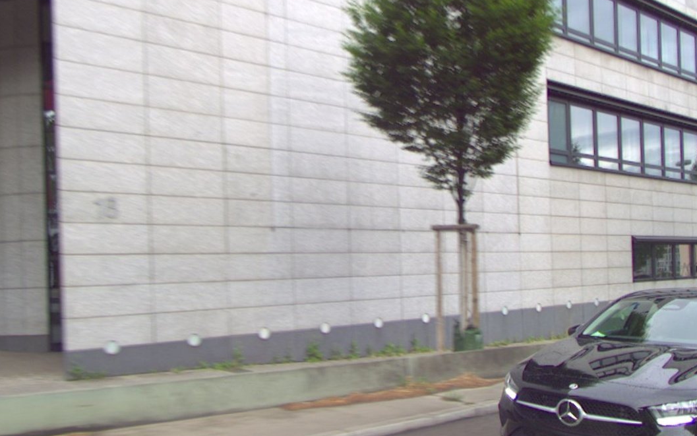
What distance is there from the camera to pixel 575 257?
19449 mm

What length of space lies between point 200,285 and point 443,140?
504 cm

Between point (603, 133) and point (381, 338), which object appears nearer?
point (381, 338)

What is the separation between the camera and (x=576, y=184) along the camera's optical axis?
19.8 metres

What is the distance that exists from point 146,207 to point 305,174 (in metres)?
3.50

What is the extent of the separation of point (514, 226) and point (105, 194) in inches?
432

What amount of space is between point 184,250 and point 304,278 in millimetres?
2666

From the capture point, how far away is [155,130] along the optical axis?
11.4m

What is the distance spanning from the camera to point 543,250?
18.5 m

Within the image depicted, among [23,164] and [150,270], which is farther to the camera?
[23,164]

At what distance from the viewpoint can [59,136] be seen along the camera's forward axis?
34.0ft

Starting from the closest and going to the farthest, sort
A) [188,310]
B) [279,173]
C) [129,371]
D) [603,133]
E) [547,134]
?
[129,371]
[188,310]
[279,173]
[547,134]
[603,133]

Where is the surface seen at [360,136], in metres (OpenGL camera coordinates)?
(0.25, 1.70, -14.49)

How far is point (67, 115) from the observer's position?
1048cm

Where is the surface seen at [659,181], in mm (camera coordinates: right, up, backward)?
(10574, 1169, -22991)

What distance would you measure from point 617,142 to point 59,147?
21238 mm

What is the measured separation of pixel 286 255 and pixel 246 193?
1445 millimetres

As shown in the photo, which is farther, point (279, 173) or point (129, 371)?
point (279, 173)

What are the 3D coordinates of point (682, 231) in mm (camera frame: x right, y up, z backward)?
(11853, -506, -23902)

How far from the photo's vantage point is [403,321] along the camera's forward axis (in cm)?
1474

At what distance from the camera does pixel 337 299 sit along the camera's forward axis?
540 inches

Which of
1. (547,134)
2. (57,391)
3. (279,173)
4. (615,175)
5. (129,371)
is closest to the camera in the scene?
(57,391)

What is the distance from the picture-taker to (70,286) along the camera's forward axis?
10.2m
